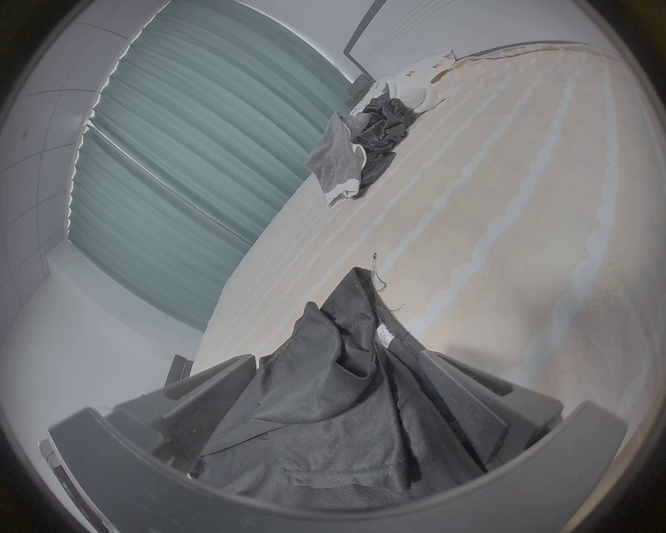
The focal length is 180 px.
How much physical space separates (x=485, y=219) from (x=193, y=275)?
2.292 meters

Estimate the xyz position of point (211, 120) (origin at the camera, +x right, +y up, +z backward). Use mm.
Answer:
(-969, 1174, -1014)

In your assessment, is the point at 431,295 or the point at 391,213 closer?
the point at 431,295

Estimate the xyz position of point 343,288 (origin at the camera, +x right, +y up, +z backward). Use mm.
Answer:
(12, -24, -193)

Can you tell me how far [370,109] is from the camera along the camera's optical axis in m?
0.352

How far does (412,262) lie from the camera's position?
0.547 feet

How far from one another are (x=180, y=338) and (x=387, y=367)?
9.100 feet

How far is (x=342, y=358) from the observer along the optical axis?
0.144 m

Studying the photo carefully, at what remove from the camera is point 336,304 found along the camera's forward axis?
0.641 ft

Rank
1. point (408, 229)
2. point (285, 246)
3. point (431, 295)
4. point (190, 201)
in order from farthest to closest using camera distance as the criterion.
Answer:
point (190, 201) > point (285, 246) > point (408, 229) > point (431, 295)

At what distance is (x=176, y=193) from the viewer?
1.232 meters

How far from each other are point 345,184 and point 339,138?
108 millimetres

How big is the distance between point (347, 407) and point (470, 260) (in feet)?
0.496

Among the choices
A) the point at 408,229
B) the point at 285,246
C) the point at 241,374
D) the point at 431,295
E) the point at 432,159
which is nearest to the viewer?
the point at 241,374

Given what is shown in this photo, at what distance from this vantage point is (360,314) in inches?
6.65

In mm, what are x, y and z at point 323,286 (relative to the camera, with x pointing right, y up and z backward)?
(-13, -29, -262)

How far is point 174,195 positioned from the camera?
4.053ft

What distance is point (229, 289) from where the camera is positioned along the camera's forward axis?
1.052 metres

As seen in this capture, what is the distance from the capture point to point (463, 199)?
153 mm

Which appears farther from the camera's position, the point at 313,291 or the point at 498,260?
the point at 313,291

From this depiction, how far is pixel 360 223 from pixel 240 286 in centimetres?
72.0

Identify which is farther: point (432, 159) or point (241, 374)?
point (432, 159)

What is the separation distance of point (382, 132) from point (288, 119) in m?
1.277
